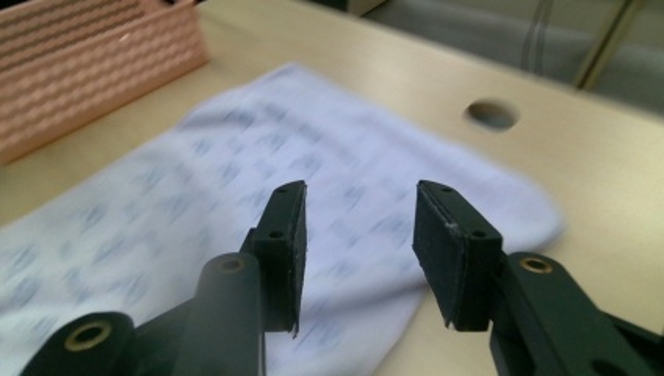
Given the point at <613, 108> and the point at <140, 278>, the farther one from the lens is the point at <613, 108>.
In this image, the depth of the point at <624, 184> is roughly 10.8 inches.
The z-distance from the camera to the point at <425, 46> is 17.4 inches.
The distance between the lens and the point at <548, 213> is 10.4 inches.
